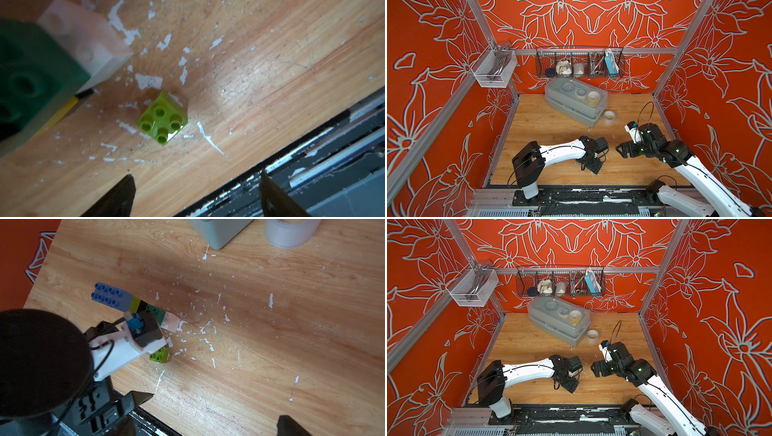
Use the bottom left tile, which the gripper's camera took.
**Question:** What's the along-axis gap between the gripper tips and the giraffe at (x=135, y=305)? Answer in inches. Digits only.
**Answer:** 8.0

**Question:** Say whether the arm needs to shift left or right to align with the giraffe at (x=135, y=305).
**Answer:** left

